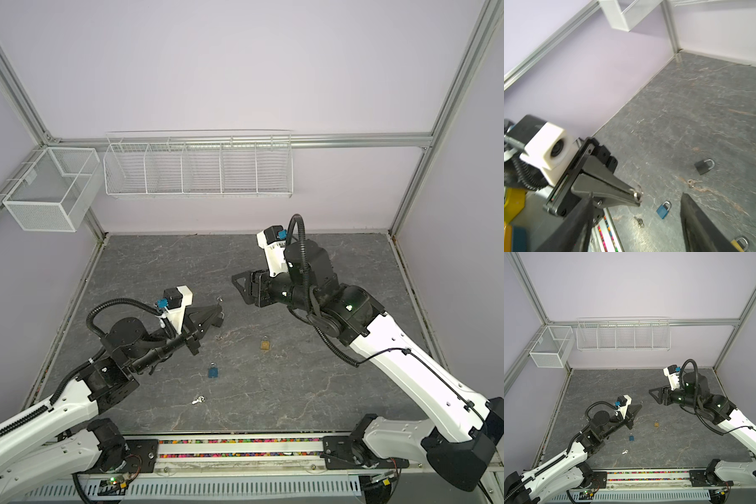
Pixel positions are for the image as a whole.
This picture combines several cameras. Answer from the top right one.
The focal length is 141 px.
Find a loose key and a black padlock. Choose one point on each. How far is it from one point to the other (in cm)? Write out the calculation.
Loose key: pixel (693, 182), depth ≈ 40.2 cm
Black padlock: pixel (704, 166), depth ≈ 40.6 cm
Offset across the image ≈ 5.2 cm
Depth offset = 40.6 − 40.2 = 0.4 cm
Straight-line distance = √(offset across the image² + depth offset²) = √(5.2² + 0.4²) = 5.2 cm
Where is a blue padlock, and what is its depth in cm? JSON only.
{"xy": [663, 209], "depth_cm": 39.4}
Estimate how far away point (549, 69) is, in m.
0.55
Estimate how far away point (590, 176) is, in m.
0.18
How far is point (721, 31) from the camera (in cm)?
56.6
